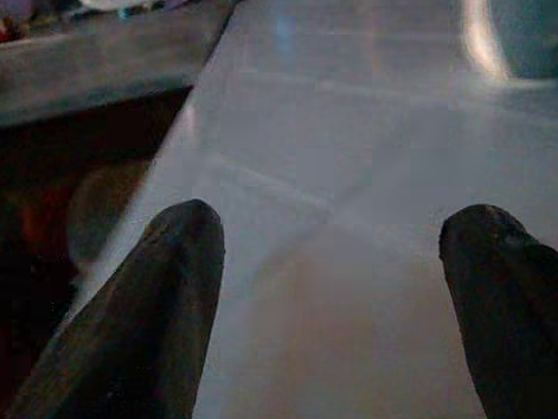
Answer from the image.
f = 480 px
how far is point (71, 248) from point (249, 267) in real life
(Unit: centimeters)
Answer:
91.5 cm.
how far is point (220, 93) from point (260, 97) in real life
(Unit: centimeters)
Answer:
3.9 cm.
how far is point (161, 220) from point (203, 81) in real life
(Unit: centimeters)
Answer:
30.4 cm.
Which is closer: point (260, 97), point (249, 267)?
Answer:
Point (249, 267).
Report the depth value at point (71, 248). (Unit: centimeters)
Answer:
98.3 cm.
